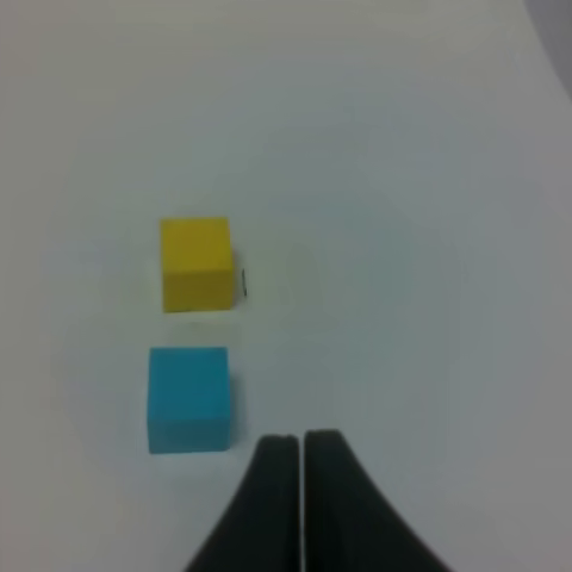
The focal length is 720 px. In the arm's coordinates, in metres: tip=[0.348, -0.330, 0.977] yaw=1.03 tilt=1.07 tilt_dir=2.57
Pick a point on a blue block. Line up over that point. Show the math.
Blue block: pixel (190, 386)
Spot straight below the gripper: below the picture
Gap right in the picture ~ -0.032 m
Gap up in the picture ~ 0.129 m
Picture right, in the arm's axes = (cos(yaw), sin(yaw)) = (cos(1.03), sin(1.03)) = (0.515, 0.857)
Picture up, in the arm's axes = (-sin(yaw), cos(yaw)) = (-0.857, 0.515)
Move = gap right * picture right + gap up * picture up = -0.032 * (0.515, 0.857) + 0.129 * (-0.857, 0.515) = (-0.127, 0.039) m
Target = tip + move = (0.348, -0.330) + (-0.127, 0.039) = (0.221, -0.291) m
Distance to move = sqrt((-0.127)**2 + 0.039**2) = 0.133 m
Already lined up (within 0.02 m)? 0.133 >= 0.02, so no
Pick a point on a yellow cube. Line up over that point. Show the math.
Yellow cube: pixel (198, 259)
Spot straight below the gripper: below the picture
Gap right in the picture ~ -0.032 m
Gap up in the picture ~ 0.207 m
Picture right, in the arm's axes = (cos(yaw), sin(yaw)) = (cos(1.03), sin(1.03)) = (0.515, 0.857)
Picture up, in the arm's axes = (-sin(yaw), cos(yaw)) = (-0.857, 0.515)
Move = gap right * picture right + gap up * picture up = -0.032 * (0.515, 0.857) + 0.207 * (-0.857, 0.515) = (-0.194, 0.079) m
Target = tip + move = (0.348, -0.330) + (-0.194, 0.079) = (0.154, -0.251) m
Distance to move = sqrt((-0.194)**2 + 0.079**2) = 0.209 m
Already lined up (within 0.02 m)? 0.209 >= 0.02, so no
